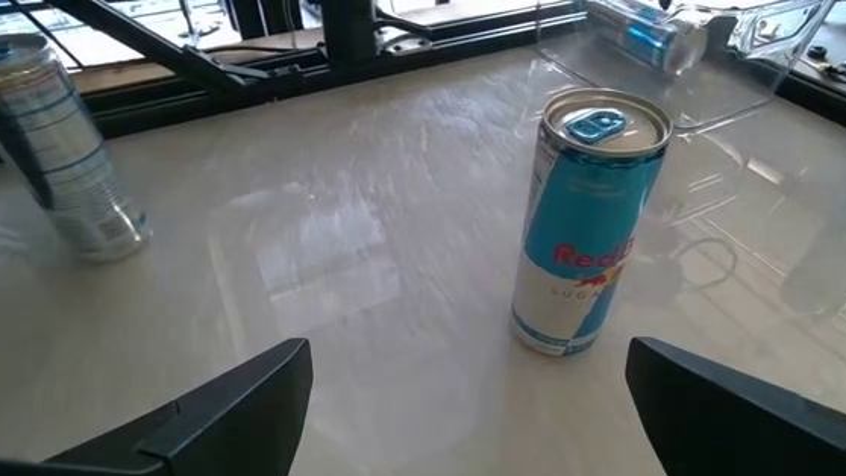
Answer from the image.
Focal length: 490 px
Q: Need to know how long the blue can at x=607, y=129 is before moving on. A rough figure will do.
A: Probably 14 cm.
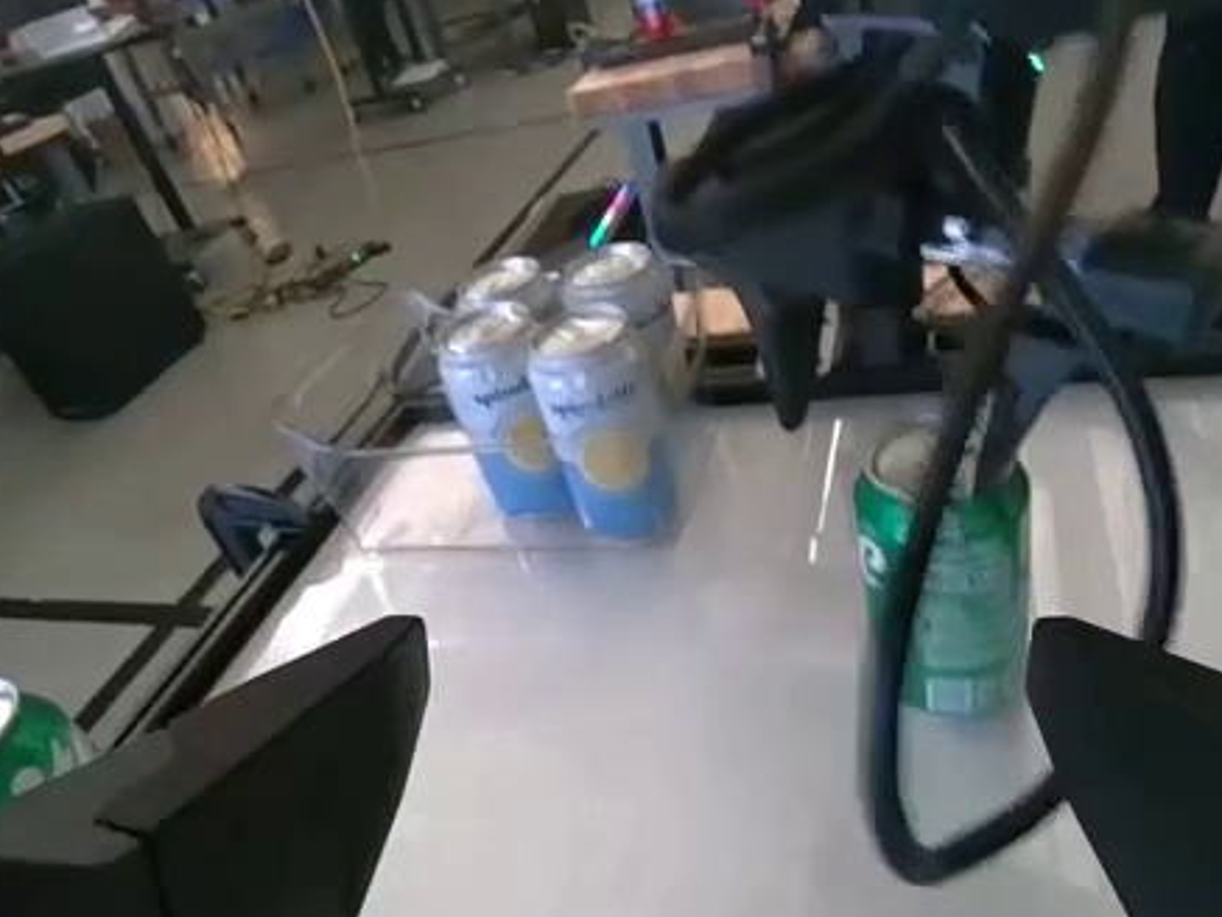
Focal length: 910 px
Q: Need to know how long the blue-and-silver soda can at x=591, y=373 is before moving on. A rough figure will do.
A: Probably 13 cm.
